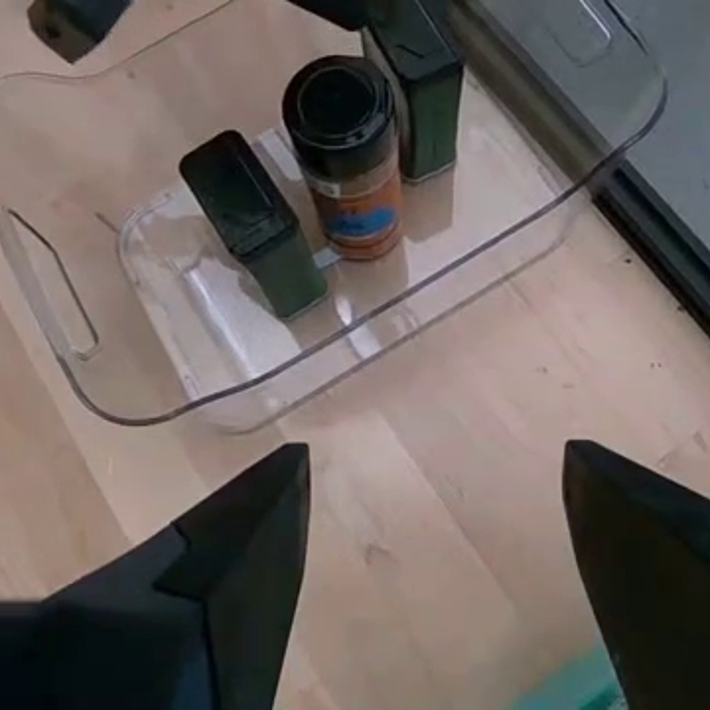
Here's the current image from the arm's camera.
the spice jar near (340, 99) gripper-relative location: 0.025 m to the left, 0.063 m up, 0.170 m forward
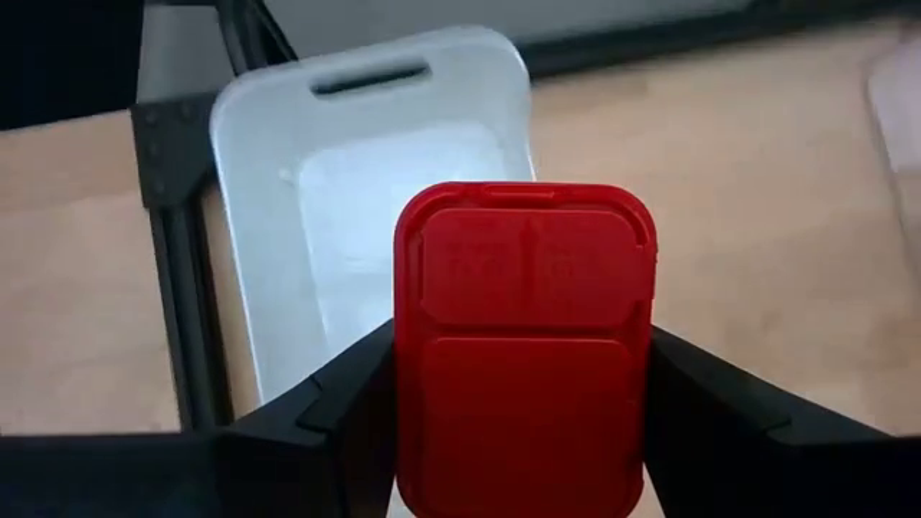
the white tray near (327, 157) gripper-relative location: 0.092 m to the left, 0.020 m up, 0.185 m forward
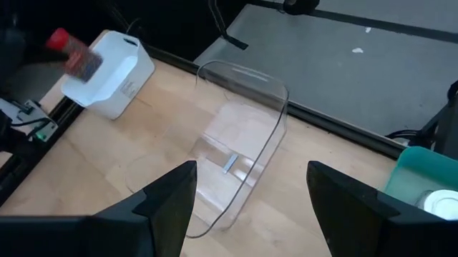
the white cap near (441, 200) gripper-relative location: 0.197 m to the right, 0.090 m down, 0.092 m forward
